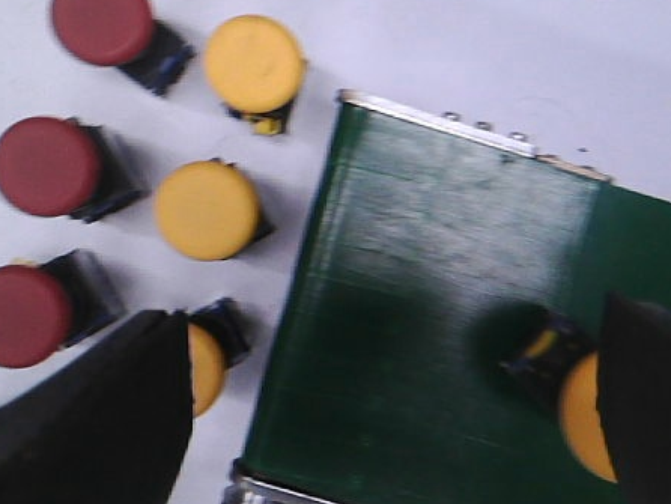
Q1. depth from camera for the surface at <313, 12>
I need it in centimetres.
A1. 35.1 cm

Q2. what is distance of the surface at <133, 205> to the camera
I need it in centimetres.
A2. 35.7 cm

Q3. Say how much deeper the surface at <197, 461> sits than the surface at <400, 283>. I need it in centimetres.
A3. 7.8 cm

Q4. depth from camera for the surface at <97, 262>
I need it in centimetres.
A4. 35.8 cm

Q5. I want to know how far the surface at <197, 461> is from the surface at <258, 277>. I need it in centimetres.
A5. 8.9 cm

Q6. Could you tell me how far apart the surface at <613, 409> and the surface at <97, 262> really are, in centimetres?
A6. 28.8 cm

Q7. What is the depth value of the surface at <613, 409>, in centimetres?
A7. 11.6 cm

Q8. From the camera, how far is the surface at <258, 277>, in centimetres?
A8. 35.7 cm

